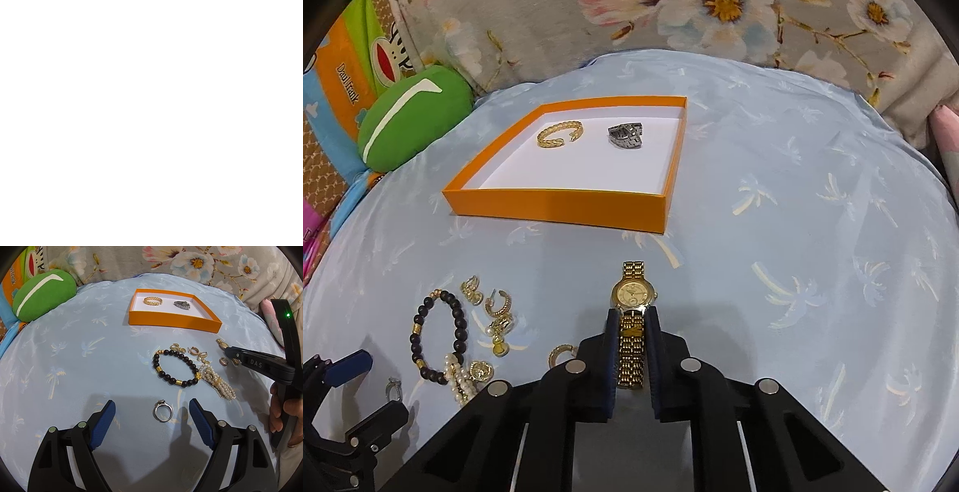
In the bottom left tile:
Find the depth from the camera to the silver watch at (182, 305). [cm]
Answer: ~30.5 cm
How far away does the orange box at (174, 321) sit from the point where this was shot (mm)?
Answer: ~216 mm
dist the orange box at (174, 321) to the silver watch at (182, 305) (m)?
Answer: ~0.139 m
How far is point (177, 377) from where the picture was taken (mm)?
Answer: ~151 mm
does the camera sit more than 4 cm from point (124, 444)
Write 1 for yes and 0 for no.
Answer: 1
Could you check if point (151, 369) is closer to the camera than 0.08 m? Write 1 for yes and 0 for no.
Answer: 0
